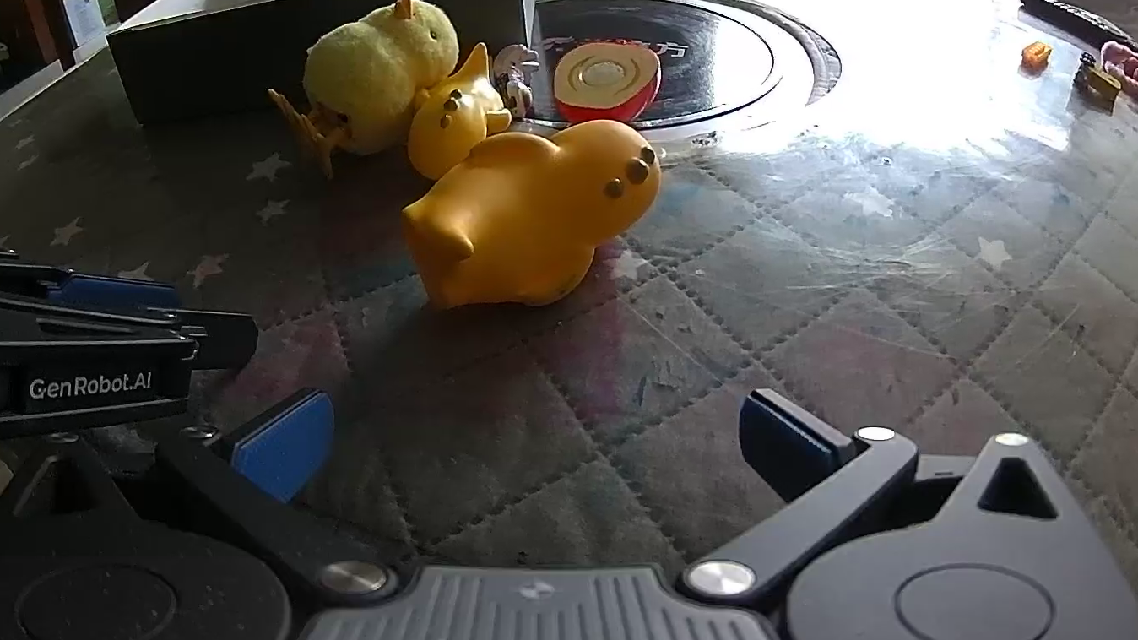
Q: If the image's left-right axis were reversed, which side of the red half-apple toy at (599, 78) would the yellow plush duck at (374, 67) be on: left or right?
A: right
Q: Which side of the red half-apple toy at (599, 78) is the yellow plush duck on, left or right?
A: left
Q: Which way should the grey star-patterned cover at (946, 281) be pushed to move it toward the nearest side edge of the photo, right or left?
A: right
